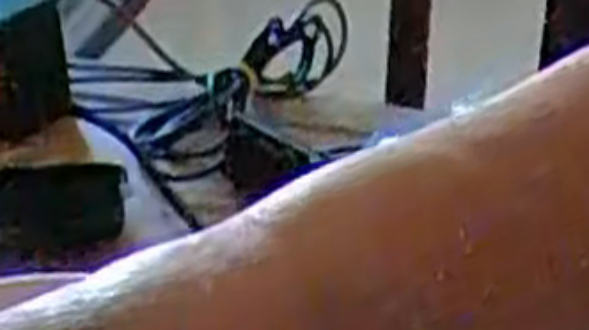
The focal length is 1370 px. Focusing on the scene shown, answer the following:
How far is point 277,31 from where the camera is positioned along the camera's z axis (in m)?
0.799

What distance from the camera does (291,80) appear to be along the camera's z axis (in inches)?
32.39

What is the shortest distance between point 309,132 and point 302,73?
0.069 metres

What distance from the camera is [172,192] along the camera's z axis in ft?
2.308

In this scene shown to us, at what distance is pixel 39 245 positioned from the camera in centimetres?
66.2

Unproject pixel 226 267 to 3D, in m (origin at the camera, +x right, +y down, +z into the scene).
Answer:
(-0.014, 0.021, 0.285)

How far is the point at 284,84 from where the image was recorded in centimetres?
82.0

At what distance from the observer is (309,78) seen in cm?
83.1

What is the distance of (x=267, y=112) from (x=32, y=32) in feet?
0.448

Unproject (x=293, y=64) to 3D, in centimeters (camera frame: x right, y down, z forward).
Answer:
(-0.1, -6.0, 81.5)

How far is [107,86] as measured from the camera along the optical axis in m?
0.743

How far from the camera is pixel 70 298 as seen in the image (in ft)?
0.940

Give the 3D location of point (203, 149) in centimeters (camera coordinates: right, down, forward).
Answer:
(-4.8, -0.8, 72.3)

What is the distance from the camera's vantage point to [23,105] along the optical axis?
76.1 centimetres
